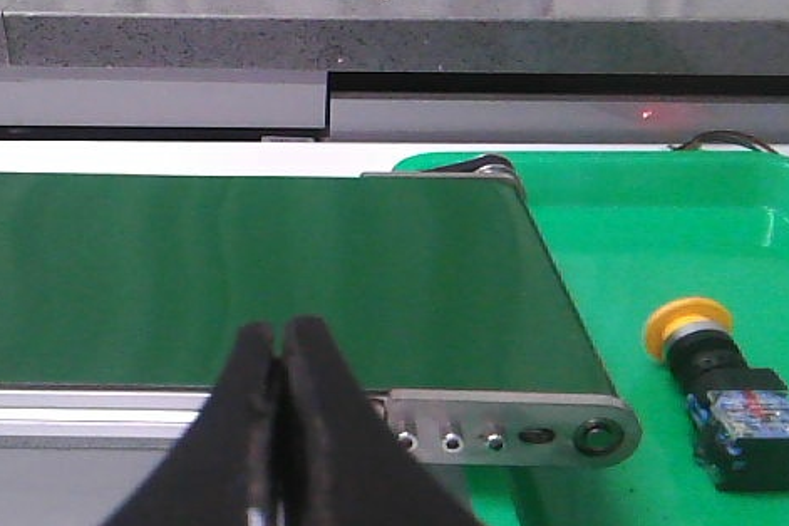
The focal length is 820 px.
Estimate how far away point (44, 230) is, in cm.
36.5
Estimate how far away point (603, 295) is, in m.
0.438
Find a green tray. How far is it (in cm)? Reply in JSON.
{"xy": [687, 232], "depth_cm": 49.3}
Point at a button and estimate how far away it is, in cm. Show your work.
Location: (724, 389)
Endpoints: (692, 423), (771, 369)
Span in the image = √((771 - 692)² + (423 - 369)²) = 96 px
True span ≈ 3.9 cm
Depth = focal length × true span / span in the image = 820 × 3.9 / 96 = 33.3 cm
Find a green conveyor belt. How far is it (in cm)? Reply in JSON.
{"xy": [153, 270], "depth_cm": 33.7}
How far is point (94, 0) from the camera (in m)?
0.591
